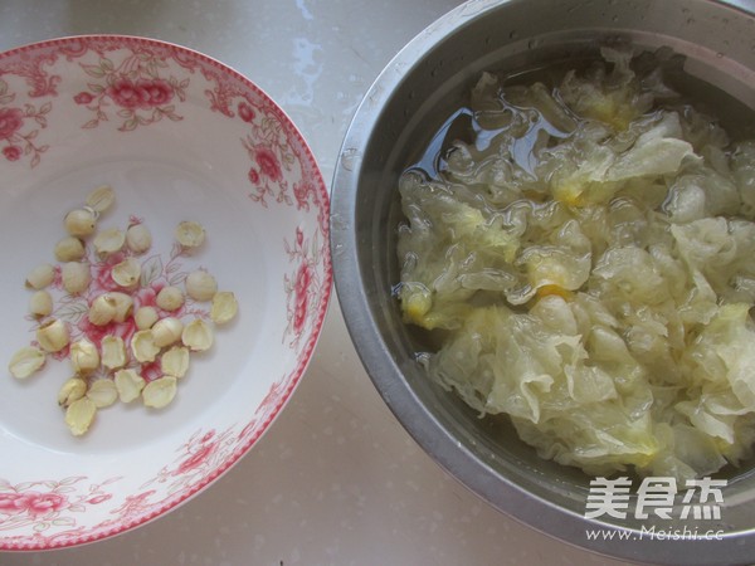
Prompt: Width across the pile of lotus seeds, please. In mm, please. Tell me briefly.
Response: Maybe 88 millimeters.

Prompt: What's the range from the camera to the pile of lotus seeds in mm? Tell me briefly.
Response: Roughly 397 millimeters.

